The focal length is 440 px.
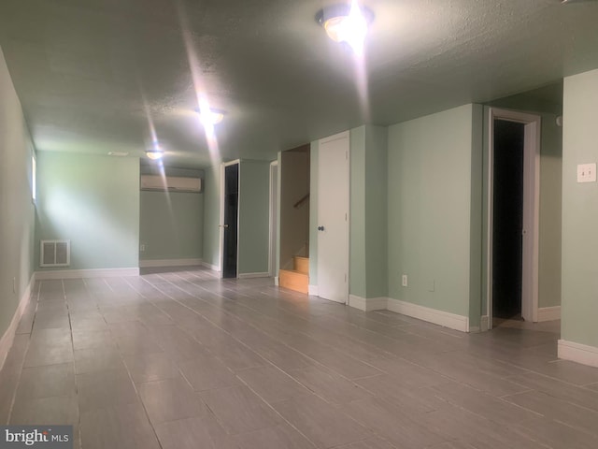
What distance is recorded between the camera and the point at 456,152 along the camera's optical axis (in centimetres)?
407

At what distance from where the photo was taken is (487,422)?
7.02 ft

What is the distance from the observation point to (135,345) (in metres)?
3.40

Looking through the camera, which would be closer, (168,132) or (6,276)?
(6,276)

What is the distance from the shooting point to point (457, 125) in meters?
4.06

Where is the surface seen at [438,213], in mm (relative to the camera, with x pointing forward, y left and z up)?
(4262, -1352, 104)

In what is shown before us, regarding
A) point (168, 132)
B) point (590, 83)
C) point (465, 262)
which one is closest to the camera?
point (590, 83)

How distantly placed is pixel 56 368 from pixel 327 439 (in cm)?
195

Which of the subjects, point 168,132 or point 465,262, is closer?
point 465,262

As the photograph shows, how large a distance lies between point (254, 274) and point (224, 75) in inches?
195

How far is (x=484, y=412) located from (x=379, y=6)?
2105 mm

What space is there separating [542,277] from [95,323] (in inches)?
171

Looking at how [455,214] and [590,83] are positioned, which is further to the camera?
[455,214]

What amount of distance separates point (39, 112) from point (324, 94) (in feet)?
9.65

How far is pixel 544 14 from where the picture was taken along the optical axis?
2.20m

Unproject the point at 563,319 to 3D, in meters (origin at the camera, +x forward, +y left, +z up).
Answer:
(3.16, -1.90, -0.68)

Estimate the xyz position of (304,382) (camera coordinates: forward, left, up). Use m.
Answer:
(2.66, -0.03, -0.95)

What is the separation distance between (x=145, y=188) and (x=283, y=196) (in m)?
3.76

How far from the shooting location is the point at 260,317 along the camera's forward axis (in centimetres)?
448

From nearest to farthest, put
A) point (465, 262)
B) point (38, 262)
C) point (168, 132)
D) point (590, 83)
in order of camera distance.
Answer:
point (590, 83) < point (465, 262) < point (168, 132) < point (38, 262)

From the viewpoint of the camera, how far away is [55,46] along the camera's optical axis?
8.82 feet

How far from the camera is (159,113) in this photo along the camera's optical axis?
4.39 metres

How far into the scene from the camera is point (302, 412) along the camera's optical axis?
2242 millimetres
